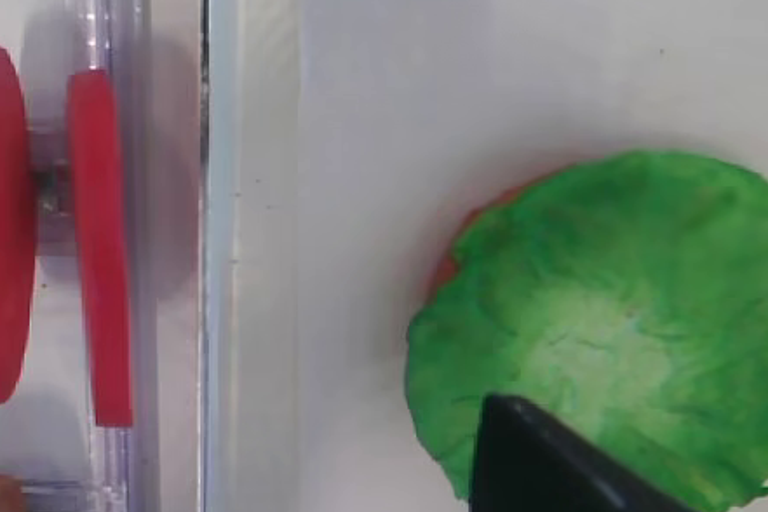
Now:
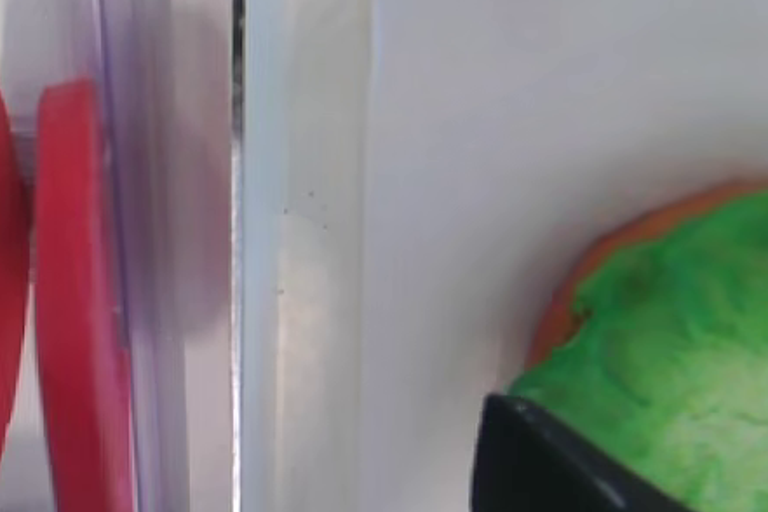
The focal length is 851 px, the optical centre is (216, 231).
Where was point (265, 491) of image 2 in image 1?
[223, 438]
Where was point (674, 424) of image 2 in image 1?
[535, 349]
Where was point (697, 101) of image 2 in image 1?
[535, 107]
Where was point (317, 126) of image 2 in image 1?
[261, 126]
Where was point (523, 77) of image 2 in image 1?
[410, 89]
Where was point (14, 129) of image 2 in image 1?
[30, 128]
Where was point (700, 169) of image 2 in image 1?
[542, 158]
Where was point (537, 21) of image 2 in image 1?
[418, 48]
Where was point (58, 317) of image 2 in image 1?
[92, 212]
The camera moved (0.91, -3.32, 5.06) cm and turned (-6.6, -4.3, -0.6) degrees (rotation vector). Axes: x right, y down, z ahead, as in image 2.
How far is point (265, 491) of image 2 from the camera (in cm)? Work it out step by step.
Same point in image 1: (223, 438)
Lens distortion: small
Corrected for the turn = (223, 438) rotated by (6.6, 4.3, 0.6) degrees = (285, 337)
Parallax in y = 337 - 491 = -154 px
Pixels from centre = 337 - 231 = 106 px
Depth = (focal length * move down - pixels from centre * move ahead) / parallax = (851 * (-3.32) - 106 * 5.06) / (-154) = (-2825.32 - 536.36) / (-154) = -3361.68 / (-154) = 21.8 cm
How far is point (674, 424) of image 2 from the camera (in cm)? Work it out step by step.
Same point in image 1: (535, 349)
Lens distortion: small
Corrected for the turn = (535, 349) rotated by (6.6, 4.3, 0.6) degrees = (606, 256)
Parallax in y = 256 - 424 = -168 px
Pixels from centre = 256 - 231 = 25 px
Depth = (focal length * move down - pixels from centre * move ahead) / parallax = (851 * (-3.32) - 25 * 5.06) / (-168) = (-2825.32 - 126.5) / (-168) = -2951.82 / (-168) = 17.6 cm
